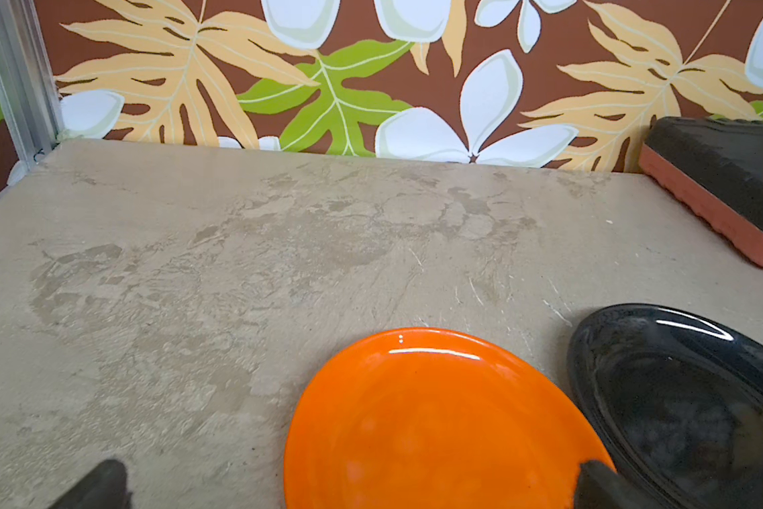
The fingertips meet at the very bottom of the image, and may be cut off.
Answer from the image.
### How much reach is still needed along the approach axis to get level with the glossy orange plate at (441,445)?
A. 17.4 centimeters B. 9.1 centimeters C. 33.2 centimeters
B

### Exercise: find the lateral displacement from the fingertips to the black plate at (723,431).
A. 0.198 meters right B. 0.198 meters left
A

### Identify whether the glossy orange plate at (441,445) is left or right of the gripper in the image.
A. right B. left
A

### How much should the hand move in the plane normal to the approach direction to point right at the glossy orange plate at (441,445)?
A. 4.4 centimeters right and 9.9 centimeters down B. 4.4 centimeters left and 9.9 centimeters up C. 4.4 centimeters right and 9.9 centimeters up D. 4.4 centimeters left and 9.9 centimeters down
A

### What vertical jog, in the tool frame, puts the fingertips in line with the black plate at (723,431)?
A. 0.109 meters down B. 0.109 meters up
A

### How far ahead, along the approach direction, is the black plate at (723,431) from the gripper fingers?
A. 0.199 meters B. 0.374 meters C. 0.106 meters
C

